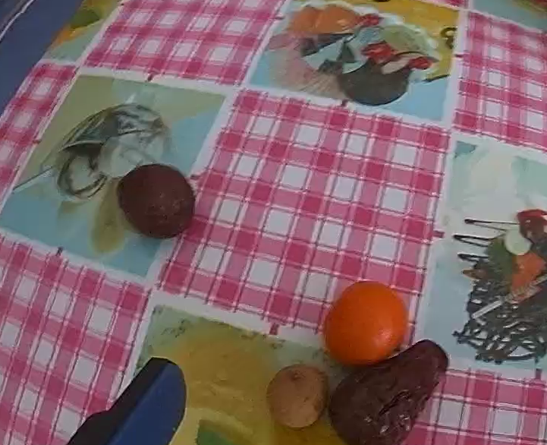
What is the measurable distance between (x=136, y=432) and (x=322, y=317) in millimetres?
129

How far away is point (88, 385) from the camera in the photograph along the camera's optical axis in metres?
0.20

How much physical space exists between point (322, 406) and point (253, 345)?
0.04 m

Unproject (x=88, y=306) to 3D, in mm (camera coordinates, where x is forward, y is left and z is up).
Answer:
(218, 94, -41)

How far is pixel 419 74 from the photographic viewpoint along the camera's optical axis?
0.26 meters

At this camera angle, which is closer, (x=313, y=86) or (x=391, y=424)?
(x=391, y=424)

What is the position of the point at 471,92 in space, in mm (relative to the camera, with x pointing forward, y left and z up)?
(249, -114, 78)

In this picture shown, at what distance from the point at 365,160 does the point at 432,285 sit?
0.243 ft

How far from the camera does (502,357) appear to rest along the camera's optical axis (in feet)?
0.61

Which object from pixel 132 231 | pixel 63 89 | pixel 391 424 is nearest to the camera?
pixel 391 424

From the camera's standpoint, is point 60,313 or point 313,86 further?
point 313,86

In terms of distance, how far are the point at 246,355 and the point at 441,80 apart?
18.8 centimetres

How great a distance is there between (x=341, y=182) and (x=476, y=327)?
0.320 feet

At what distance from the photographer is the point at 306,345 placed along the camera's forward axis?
200 millimetres

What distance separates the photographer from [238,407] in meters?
0.19

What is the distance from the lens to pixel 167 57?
28.4 cm

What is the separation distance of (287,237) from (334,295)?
0.04 m

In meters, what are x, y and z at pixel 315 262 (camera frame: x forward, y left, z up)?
(0.217, -0.019, -0.019)

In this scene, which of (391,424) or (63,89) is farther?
(63,89)

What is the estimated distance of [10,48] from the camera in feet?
1.05

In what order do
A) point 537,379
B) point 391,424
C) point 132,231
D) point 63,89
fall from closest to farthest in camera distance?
point 391,424
point 537,379
point 132,231
point 63,89

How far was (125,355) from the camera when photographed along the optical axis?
0.21m

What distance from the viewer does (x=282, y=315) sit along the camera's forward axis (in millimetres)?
207
